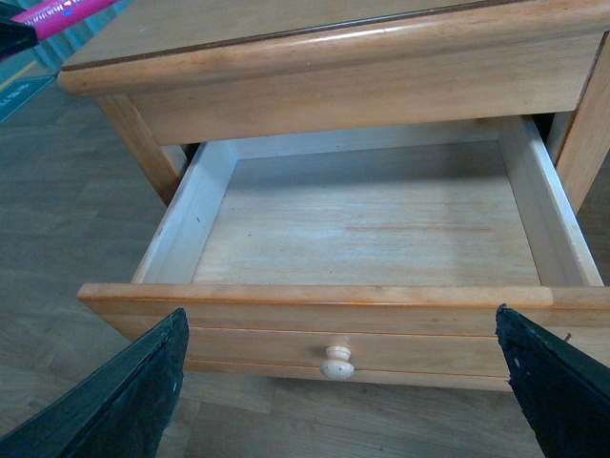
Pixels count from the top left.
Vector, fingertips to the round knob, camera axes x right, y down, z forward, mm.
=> (14, 73, 169)
